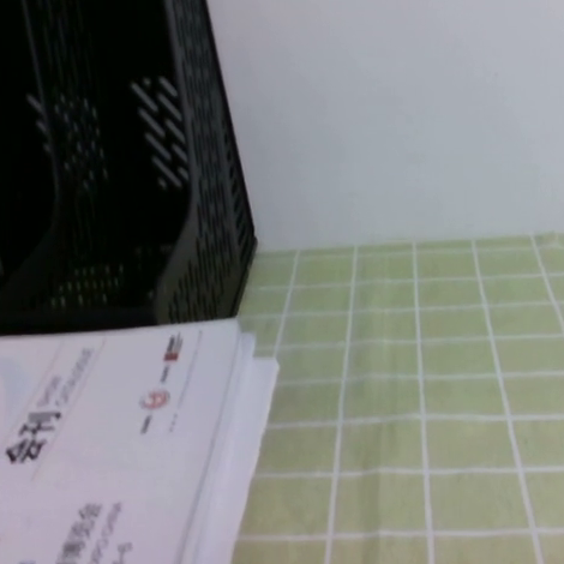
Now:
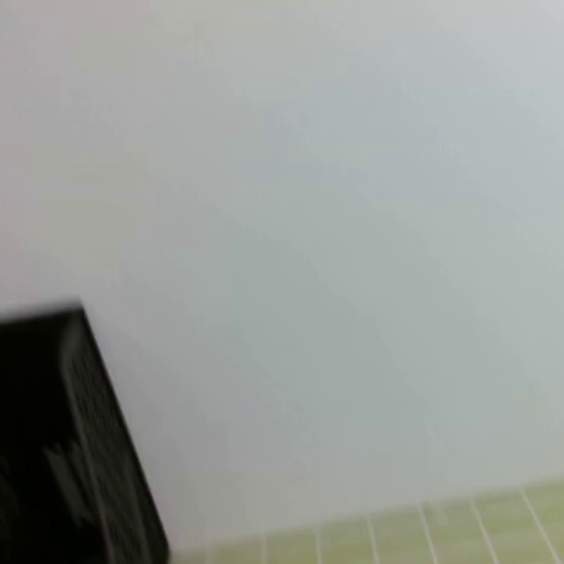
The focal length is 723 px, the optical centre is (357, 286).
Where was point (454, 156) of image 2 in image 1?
out of view
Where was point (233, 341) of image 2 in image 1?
out of view
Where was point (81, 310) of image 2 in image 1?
out of view
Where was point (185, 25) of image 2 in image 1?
out of view
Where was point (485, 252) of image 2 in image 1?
out of view
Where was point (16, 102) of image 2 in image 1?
out of view
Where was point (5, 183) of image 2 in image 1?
out of view
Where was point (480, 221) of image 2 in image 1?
out of view
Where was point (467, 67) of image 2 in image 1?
out of view
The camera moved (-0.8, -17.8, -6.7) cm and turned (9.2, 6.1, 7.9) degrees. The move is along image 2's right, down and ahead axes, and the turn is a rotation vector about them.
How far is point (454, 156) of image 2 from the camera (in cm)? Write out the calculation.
In image 1: out of view, so can't triangulate
Depth by eye ≈ 53.1 cm
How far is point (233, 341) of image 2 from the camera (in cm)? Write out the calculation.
In image 1: out of view, so can't triangulate
Depth by eye ≈ 55.8 cm
